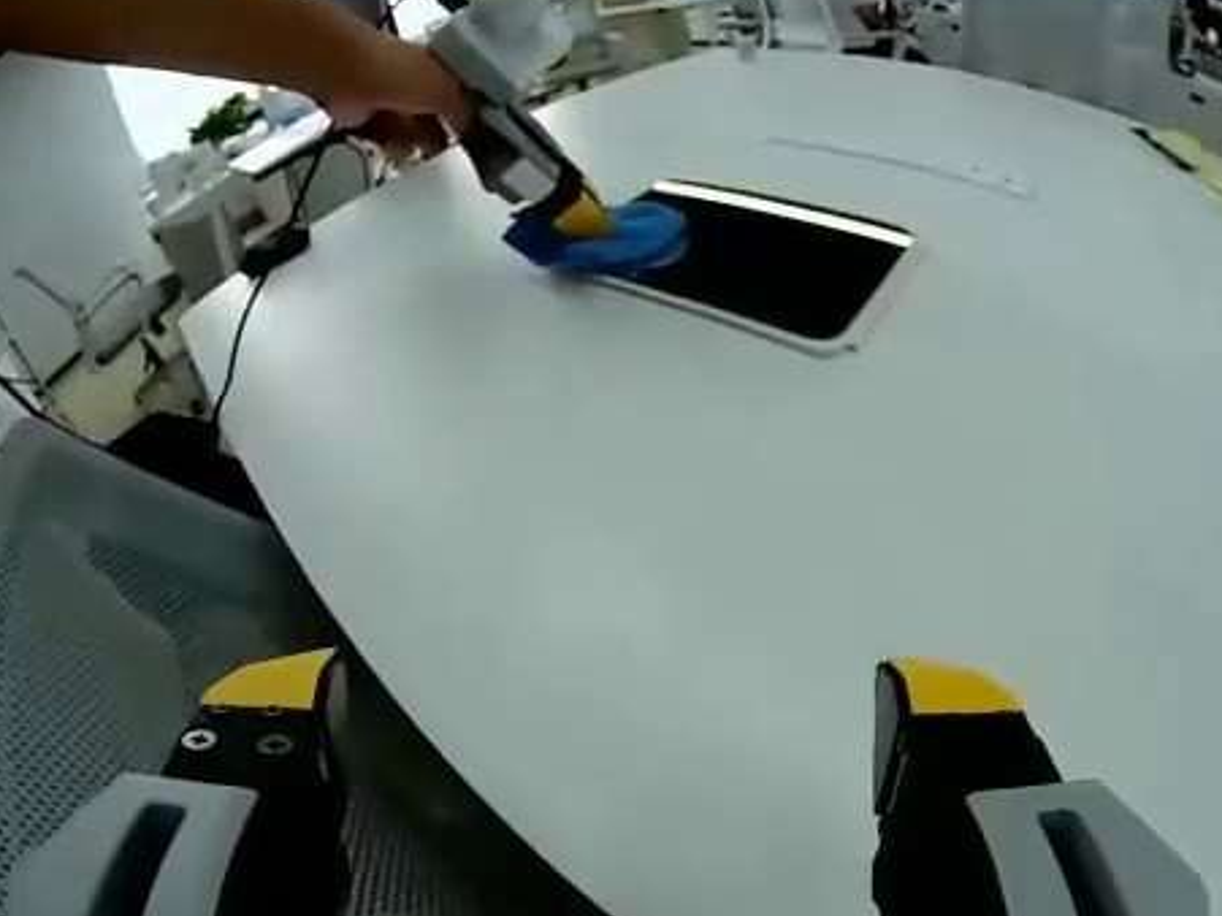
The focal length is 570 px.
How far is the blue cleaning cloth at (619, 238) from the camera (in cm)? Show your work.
True size ≈ 12.6 cm
Opposite edges: (505, 238), (686, 238)
Size in pixels = 686 - 505 = 181 px
Distance = focal length × true size / size in pixels = 570 × 12.6 / 181 = 39.7 cm
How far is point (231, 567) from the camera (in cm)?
25.3
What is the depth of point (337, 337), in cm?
42.2
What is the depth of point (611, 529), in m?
0.233
